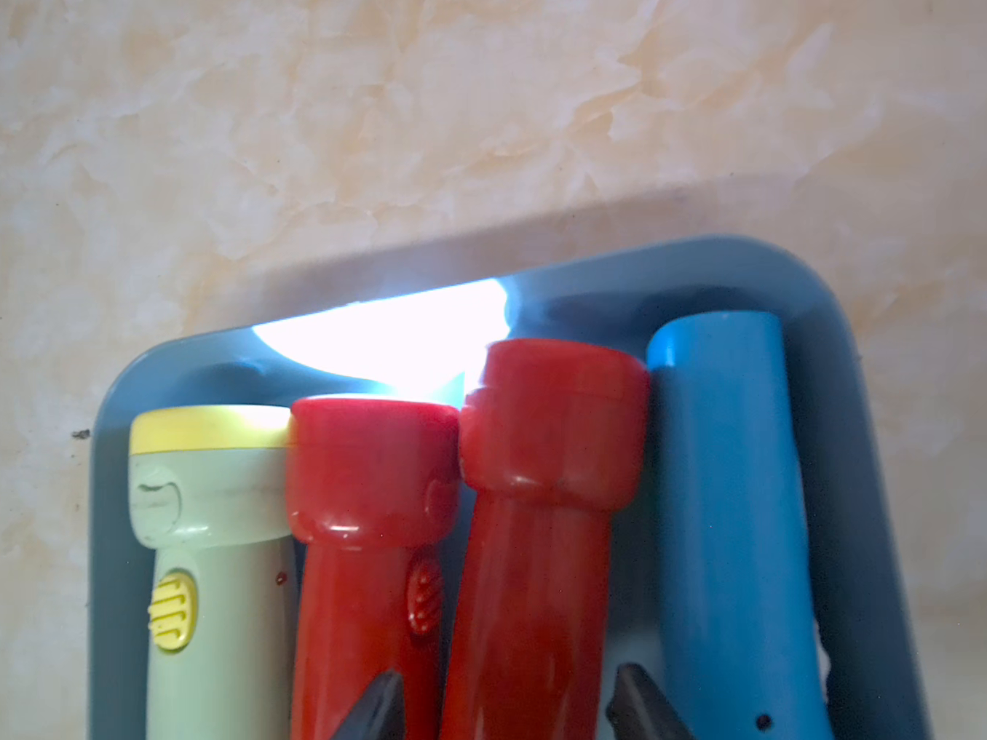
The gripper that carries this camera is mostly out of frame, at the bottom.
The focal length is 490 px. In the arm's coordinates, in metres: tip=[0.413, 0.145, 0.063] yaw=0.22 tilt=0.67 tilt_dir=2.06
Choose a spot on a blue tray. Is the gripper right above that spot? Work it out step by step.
Blue tray: at (606, 298)
Where the gripper would land: (519, 687)
Offset right in the picture ~ 0.020 m
Offset up in the picture ~ 0.083 m
Picture right, in the arm's axes = (cos(yaw), sin(yaw)) = (cos(0.22), sin(0.22)) = (0.976, 0.218)
Picture up, in the arm's axes = (-sin(yaw), cos(yaw)) = (-0.218, 0.976)
Move = offset right * picture right + offset up * picture up = 0.020 * (0.976, 0.218) + 0.083 * (-0.218, 0.976) = (0.001, 0.085) m
Target = tip + move = (0.413, 0.145) + (0.001, 0.085) = (0.414, 0.230) m
Length of the move = sqrt(0.001**2 + 0.085**2) = 0.085 m
Lined up (within 0.02 m)? 0.085 >= 0.02, so no
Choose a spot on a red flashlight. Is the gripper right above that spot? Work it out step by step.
Red flashlight: at (373, 452)
Where the gripper would land: (519, 687)
Offset right in the picture ~ -0.035 m
Offset up in the picture ~ 0.046 m
Picture right, in the arm's axes = (cos(yaw), sin(yaw)) = (cos(0.22), sin(0.22)) = (0.976, 0.218)
Picture up, in the arm's axes = (-sin(yaw), cos(yaw)) = (-0.218, 0.976)
Move = offset right * picture right + offset up * picture up = -0.035 * (0.976, 0.218) + 0.046 * (-0.218, 0.976) = (-0.044, 0.037) m
Target = tip + move = (0.413, 0.145) + (-0.044, 0.037) = (0.369, 0.182) m
Length of the move = sqrt((-0.044)**2 + 0.037**2) = 0.057 m
Lined up (within 0.02 m)? 0.057 >= 0.02, so no
